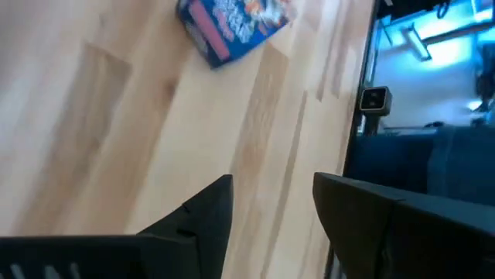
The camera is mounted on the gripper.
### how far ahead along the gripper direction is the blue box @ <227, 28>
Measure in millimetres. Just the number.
167

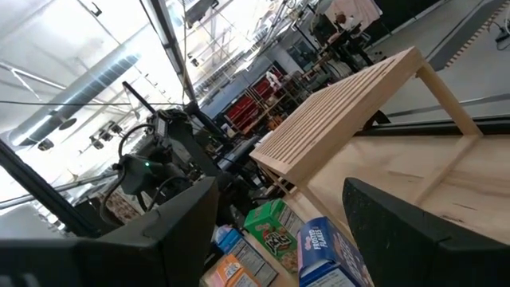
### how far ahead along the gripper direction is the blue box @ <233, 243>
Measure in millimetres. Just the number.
268

